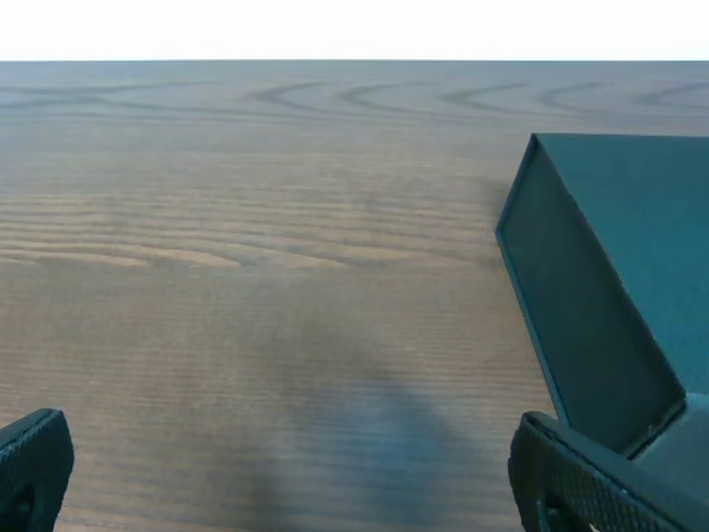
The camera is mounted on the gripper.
**So is the box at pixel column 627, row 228 left of the fingers, or right of them?**
right

**How far must the end effector move forward until its tips are level with the box? In cm, please. Number only.**
13.7

